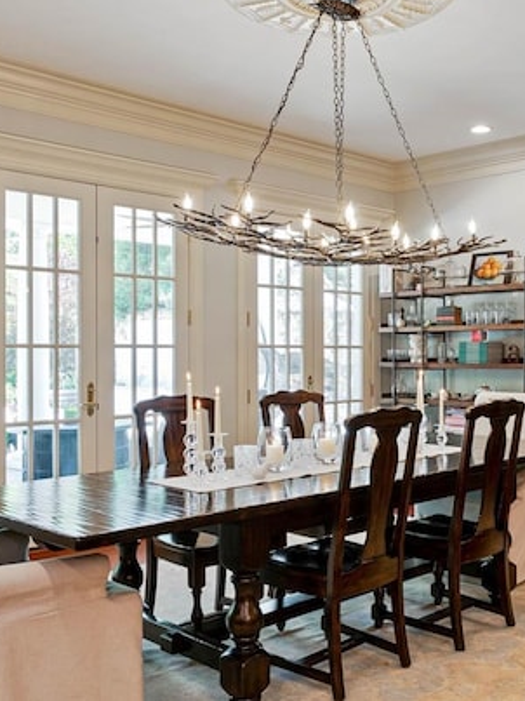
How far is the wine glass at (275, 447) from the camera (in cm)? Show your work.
Endpoints: (277, 424), (275, 471)
Physical size ≈ 19.6 cm
Apparent size = √((277 - 275)² + (471 - 424)²) = 47 px
Focal length ≈ 830 px
Distance = focal length × physical size / apparent size = 830 × 19.6 / 47 = 346.1 cm
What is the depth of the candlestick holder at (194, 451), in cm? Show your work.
Endpoints: (196, 419), (196, 477)
Physical size ≈ 23.5 cm
Apparent size = 477 - 419 = 58 px
Distance = focal length × physical size / apparent size = 830 × 23.5 / 58 = 336.3 cm
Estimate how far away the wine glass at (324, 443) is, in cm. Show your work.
Endpoints: (324, 422), (324, 464)
Physical size ≈ 18.5 cm
Apparent size = 464 - 422 = 42 px
Distance = focal length × physical size / apparent size = 830 × 18.5 / 42 = 365.6 cm
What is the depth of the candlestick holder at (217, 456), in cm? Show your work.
Endpoints: (219, 432), (219, 474)
Physical size ≈ 16.5 cm
Apparent size = 474 - 432 = 42 px
Distance = focal length × physical size / apparent size = 830 × 16.5 / 42 = 326.1 cm
